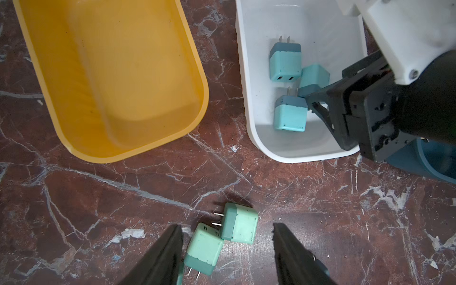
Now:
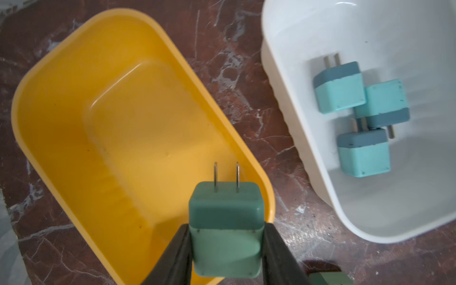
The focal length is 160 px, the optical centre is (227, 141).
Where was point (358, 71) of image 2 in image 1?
[299, 51]
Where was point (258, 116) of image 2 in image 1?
[221, 64]
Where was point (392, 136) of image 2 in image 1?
[314, 112]
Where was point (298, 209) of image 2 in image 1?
[232, 147]
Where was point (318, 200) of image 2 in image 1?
[250, 145]
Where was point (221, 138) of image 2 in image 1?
[186, 69]
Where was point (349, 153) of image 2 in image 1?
[279, 109]
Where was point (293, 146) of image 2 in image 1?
[242, 97]
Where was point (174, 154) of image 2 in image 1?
[143, 68]
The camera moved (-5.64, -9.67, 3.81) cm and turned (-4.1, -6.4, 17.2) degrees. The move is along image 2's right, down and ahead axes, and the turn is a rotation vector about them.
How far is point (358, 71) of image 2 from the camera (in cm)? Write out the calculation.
In image 1: (299, 51)
Lens distortion: small, but non-square pixels can throw off triangulation
Depth by eye ≈ 17.5 cm
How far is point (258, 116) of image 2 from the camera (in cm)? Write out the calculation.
In image 1: (221, 64)
Lens distortion: small, but non-square pixels can throw off triangulation
Depth by eye ≈ 20.5 cm
